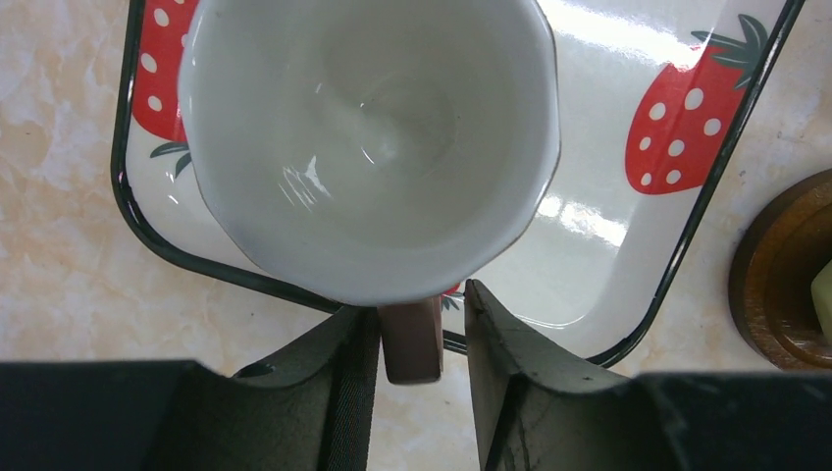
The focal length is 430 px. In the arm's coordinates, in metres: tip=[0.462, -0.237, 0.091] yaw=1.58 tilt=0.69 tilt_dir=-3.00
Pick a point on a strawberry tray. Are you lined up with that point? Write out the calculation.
Strawberry tray: pixel (665, 61)
Spot straight below the gripper: (423, 290)
Offset right in the picture ≈ 0.101 m
Offset up in the picture ≈ 0.089 m
Picture right, in the arm's axes = (cos(yaw), sin(yaw)) = (cos(1.58), sin(1.58)) = (-0.009, 1.000)
Picture up, in the arm's axes = (-sin(yaw), cos(yaw)) = (-1.000, -0.009)
Move = offset right × picture right + offset up × picture up = 0.101 × (-0.009, 1.000) + 0.089 × (-1.000, -0.009) = (-0.090, 0.100) m
Goal = tip + move = (0.462, -0.237) + (-0.090, 0.100) = (0.372, -0.137) m
Distance to move = √((-0.090)² + 0.100²) = 0.135 m
Lined up (within 0.02 m)? 0.135 ≥ 0.02, so no
